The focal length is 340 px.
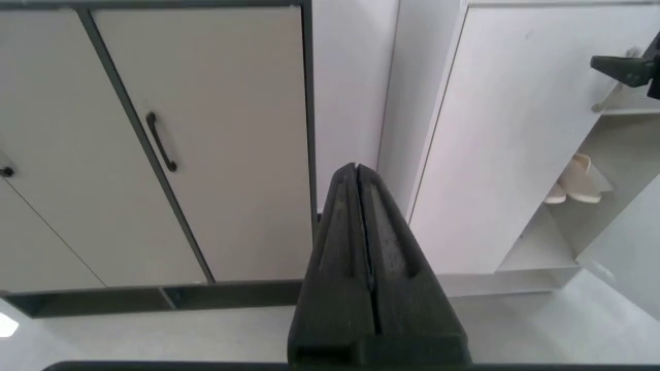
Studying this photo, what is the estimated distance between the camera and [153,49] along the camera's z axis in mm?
452

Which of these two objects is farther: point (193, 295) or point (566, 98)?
point (193, 295)

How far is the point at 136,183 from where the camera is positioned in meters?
0.610

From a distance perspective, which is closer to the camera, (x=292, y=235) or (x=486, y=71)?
(x=486, y=71)

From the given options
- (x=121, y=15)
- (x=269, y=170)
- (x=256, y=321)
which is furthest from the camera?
(x=256, y=321)

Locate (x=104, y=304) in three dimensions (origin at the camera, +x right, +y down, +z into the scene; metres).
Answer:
(-0.633, 0.318, 0.946)

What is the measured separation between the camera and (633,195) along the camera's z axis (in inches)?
29.57

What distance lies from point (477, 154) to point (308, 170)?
311 millimetres

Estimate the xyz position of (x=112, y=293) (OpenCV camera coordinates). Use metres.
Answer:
(-0.619, 0.290, 0.961)

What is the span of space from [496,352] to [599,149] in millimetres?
574

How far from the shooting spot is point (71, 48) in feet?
1.446

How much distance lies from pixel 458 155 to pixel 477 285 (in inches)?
20.72

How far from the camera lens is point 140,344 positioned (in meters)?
0.890

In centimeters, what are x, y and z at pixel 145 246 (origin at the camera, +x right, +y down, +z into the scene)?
(-40.1, 12.0, 73.7)

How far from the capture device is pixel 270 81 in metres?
0.498

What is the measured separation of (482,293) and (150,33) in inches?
38.70

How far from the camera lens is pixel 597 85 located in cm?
52.2

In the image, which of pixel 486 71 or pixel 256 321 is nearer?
pixel 486 71

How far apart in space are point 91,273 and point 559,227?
4.052ft

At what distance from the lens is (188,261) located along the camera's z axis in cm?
78.0

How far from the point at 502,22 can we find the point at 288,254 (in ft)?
1.996

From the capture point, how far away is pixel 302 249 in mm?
784

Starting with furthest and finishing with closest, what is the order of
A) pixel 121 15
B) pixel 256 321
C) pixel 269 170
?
1. pixel 256 321
2. pixel 269 170
3. pixel 121 15
